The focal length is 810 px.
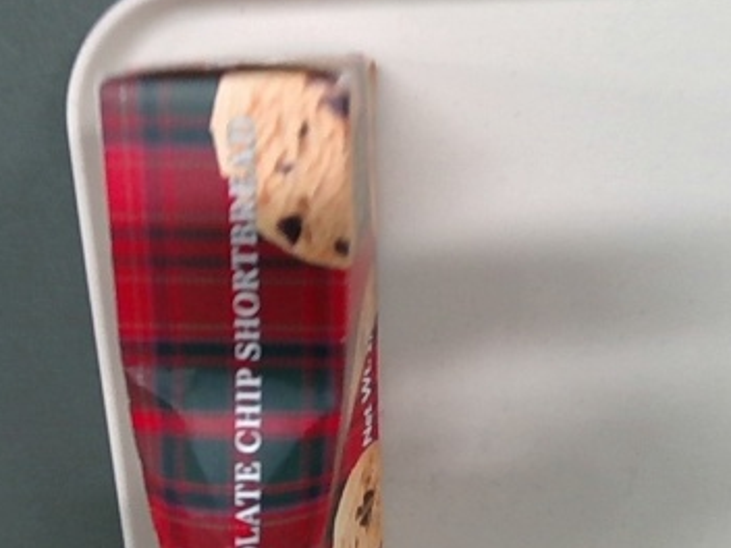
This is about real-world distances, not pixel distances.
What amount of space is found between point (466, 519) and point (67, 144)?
150 mm

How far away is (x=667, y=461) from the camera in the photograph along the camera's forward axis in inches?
8.97

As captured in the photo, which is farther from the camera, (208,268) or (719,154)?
(719,154)

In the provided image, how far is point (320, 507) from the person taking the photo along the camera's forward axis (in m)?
0.145

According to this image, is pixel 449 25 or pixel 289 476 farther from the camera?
pixel 449 25

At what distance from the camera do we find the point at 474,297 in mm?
216

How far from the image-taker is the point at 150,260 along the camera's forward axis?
0.431 feet

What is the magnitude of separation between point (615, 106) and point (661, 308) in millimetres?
55

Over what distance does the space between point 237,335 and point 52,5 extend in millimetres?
113

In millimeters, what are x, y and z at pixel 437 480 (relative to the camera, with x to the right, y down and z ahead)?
(20, 59, 227)

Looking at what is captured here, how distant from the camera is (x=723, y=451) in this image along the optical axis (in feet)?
0.747

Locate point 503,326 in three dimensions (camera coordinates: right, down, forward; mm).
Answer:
(37, 14, 218)

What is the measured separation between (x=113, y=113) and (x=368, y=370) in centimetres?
10.2

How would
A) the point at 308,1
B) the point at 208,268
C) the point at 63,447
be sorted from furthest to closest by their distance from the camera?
1. the point at 63,447
2. the point at 308,1
3. the point at 208,268

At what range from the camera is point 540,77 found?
204 mm

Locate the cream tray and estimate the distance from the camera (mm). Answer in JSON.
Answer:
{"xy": [690, 322], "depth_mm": 219}

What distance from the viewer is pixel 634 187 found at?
8.29 inches

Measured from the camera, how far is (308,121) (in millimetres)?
126

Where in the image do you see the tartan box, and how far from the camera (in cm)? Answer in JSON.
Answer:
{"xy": [246, 407], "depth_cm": 13.4}
